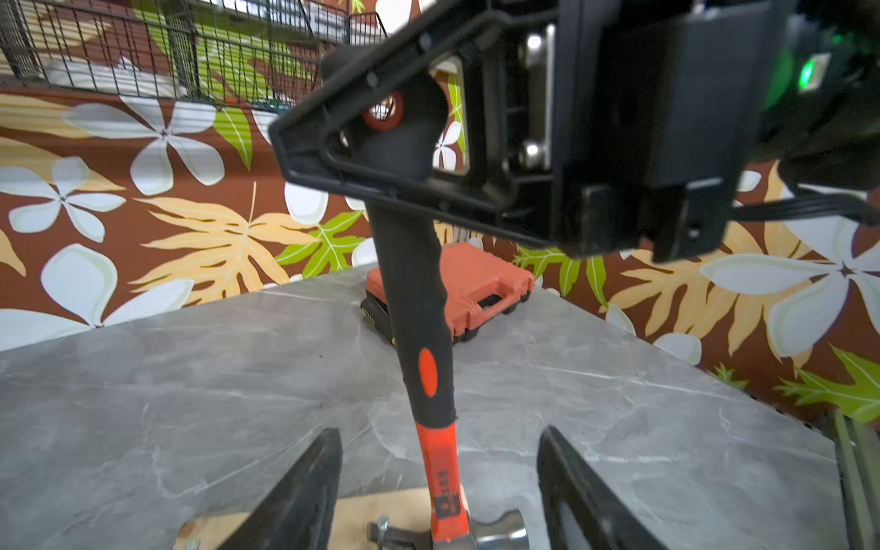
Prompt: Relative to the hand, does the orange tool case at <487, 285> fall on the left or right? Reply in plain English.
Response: Aligning the TCP with the orange tool case at <487, 285> requires a shift to the right.

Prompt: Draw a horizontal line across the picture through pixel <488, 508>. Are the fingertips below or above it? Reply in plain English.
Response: In the picture, the fingertips are above pixel <488, 508>.

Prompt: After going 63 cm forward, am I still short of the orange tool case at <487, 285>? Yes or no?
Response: no

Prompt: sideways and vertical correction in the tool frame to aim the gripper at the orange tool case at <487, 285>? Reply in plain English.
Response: The sideways and vertical offset from the gripper's axis to the orange tool case at <487, 285> is 8.6 cm to the right and 17.4 cm down.

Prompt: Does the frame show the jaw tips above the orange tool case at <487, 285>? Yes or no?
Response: No.

